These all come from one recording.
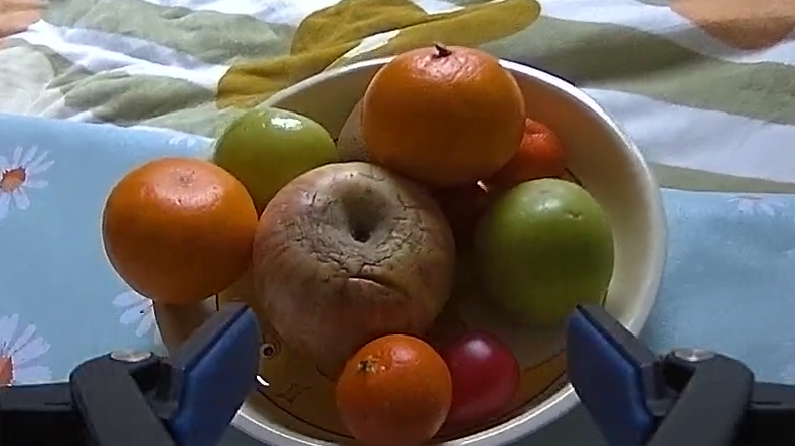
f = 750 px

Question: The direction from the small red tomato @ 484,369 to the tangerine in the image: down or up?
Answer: Up

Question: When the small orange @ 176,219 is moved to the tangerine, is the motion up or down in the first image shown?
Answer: Up

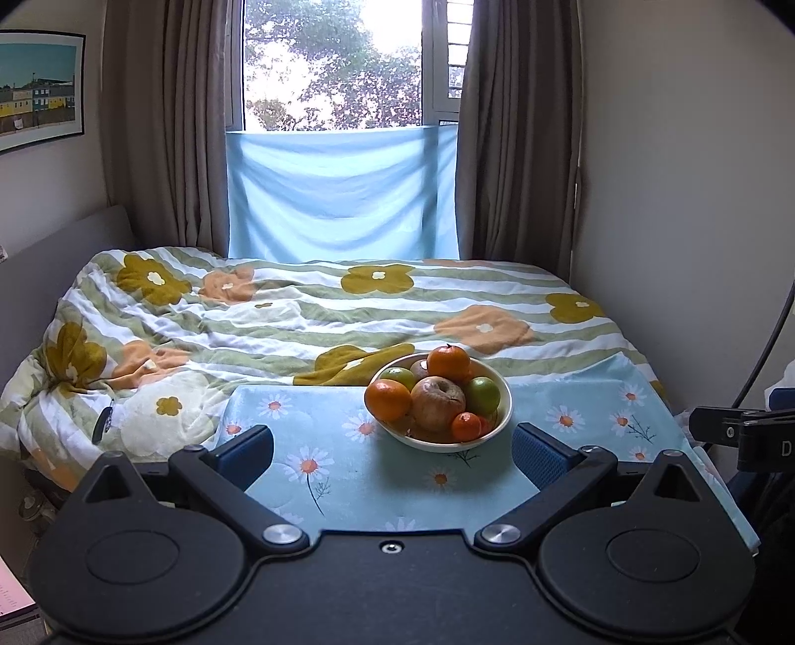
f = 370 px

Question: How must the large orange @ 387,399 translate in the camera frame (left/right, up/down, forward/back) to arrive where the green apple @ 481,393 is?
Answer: Right 125 mm / up 0 mm / forward 45 mm

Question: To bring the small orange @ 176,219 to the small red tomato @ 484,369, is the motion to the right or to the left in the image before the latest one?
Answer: Right

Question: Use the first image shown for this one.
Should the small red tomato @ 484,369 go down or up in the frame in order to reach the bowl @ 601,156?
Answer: Up

